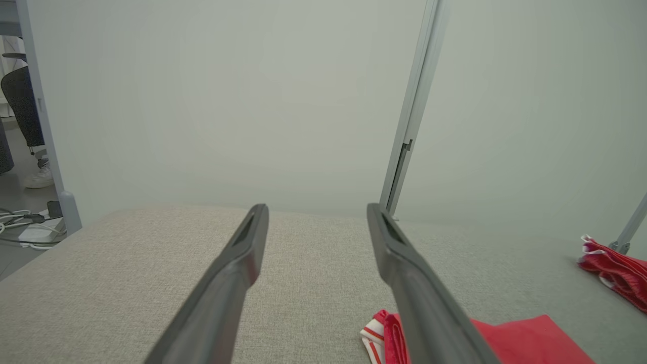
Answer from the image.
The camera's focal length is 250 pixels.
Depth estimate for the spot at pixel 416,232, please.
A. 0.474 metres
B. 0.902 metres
A
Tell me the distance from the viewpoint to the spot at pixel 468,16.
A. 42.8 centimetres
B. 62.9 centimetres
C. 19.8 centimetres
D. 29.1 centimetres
B
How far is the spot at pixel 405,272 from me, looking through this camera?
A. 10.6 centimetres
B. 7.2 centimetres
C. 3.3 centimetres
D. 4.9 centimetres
B
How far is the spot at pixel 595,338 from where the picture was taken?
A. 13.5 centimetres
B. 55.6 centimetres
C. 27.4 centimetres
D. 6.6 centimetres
C
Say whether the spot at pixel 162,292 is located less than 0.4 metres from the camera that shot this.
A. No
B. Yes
B
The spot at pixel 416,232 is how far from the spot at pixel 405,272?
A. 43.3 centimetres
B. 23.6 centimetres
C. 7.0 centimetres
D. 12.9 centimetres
A
